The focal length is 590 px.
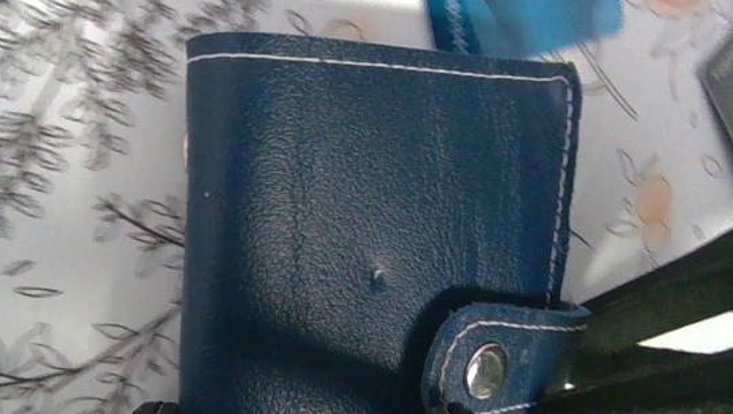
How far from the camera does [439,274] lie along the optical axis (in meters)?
0.097

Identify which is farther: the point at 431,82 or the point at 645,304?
the point at 645,304

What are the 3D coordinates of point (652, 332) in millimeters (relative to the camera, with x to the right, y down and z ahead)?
(58, 26, 126)

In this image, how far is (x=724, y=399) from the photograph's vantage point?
0.308 ft

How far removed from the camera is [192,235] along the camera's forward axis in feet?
0.267

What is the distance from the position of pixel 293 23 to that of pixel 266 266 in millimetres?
43

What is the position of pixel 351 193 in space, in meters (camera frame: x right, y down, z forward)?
(-0.002, -0.002, 0.087)

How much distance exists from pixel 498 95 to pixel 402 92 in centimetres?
1.9

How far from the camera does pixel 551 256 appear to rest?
0.367 feet

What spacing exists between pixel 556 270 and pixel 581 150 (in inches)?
1.49

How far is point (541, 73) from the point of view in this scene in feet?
0.345

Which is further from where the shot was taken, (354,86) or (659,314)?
(659,314)

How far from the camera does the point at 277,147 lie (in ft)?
0.264

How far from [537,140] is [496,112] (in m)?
0.011

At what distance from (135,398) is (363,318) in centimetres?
3.9

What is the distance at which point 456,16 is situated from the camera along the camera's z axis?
0.383 feet

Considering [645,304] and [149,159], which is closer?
[149,159]

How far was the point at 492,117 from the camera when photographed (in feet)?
0.328

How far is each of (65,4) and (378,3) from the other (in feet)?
0.176

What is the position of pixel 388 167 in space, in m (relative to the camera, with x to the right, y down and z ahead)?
(0.003, -0.006, 0.090)

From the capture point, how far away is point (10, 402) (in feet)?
0.263
